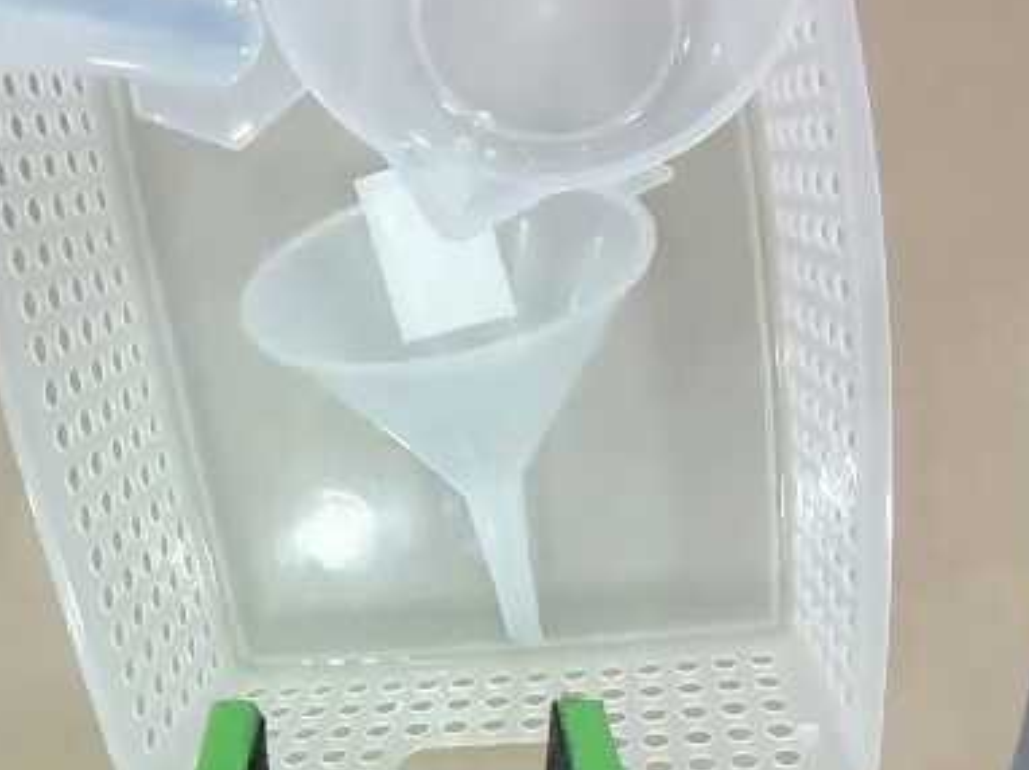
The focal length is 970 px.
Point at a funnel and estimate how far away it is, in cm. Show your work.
Pixel: (470, 399)
Opposite edges: (244, 323), (554, 414)
Size in pixels = sqrt((554 - 244)**2 + (414 - 323)**2) = 323 px
Real size ~ 9.8 cm
Depth = focal length * real size / size in pixels = 970 * 9.8 / 323 = 29.4 cm
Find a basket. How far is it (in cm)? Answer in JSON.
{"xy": [739, 712], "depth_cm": 26.8}
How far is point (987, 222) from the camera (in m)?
0.240
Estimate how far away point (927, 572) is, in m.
0.280
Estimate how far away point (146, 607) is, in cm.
28.7
